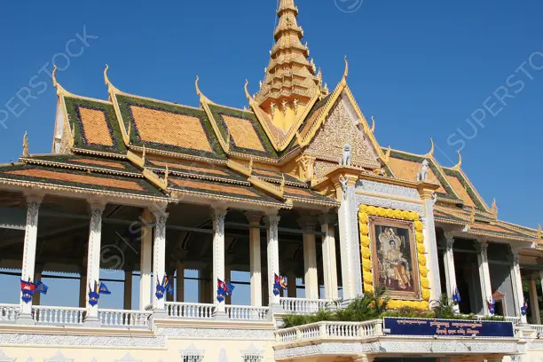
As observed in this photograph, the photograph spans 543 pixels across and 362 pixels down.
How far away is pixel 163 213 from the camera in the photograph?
897 inches

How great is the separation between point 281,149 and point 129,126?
748 centimetres

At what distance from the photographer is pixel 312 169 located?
1196 inches

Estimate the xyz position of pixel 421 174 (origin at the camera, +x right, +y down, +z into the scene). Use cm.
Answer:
(627, -27, 2846)

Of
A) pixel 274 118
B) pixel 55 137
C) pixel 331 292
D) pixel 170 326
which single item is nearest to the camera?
pixel 170 326

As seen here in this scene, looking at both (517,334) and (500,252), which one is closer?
(517,334)

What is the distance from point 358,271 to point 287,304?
3143 mm

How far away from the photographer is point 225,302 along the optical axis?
82.7 feet

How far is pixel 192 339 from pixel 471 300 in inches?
693

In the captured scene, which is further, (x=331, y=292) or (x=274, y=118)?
(x=274, y=118)

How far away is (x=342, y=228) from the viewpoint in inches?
1023

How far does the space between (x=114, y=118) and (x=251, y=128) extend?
23.6 ft

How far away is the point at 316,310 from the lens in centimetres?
2488

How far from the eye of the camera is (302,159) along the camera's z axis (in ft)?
100

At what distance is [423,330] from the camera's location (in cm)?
2147

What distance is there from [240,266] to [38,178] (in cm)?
1451

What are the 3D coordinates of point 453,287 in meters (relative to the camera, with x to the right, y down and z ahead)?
(7.77, 4.57, 28.70)

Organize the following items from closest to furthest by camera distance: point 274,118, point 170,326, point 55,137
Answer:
point 170,326 → point 55,137 → point 274,118

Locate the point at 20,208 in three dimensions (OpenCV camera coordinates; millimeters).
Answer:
(-8163, 881, 21716)

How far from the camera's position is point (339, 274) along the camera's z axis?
3140 centimetres

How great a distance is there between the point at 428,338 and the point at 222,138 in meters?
13.6

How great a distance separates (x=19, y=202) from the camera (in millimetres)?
22390
